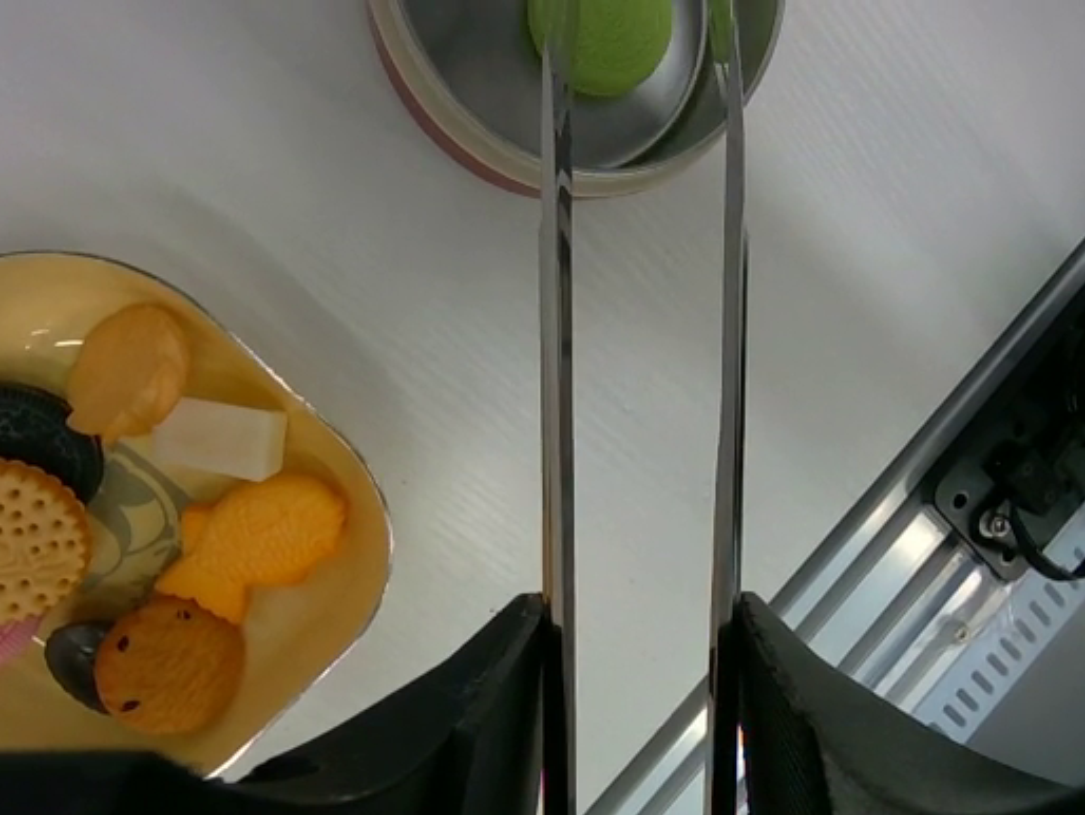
[request] Does the brown cookie @ column 172, row 659 measure less than 2 cm from side to side?
Options: Yes | No
[reply] No
[request] Determine the distance from the brown cookie @ column 172, row 659 to the food @ column 129, row 374.
Options: 4.2 cm | 8.9 cm | 2.0 cm | 18.7 cm
[reply] 8.9 cm
